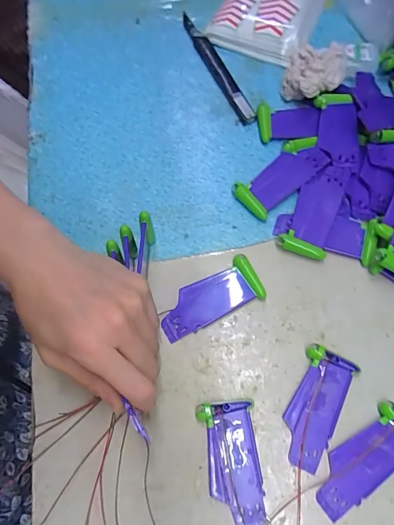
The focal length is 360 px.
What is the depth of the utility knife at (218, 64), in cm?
37.1
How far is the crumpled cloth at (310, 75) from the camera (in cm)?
35.2
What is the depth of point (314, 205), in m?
0.317
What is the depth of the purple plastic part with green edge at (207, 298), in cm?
29.9
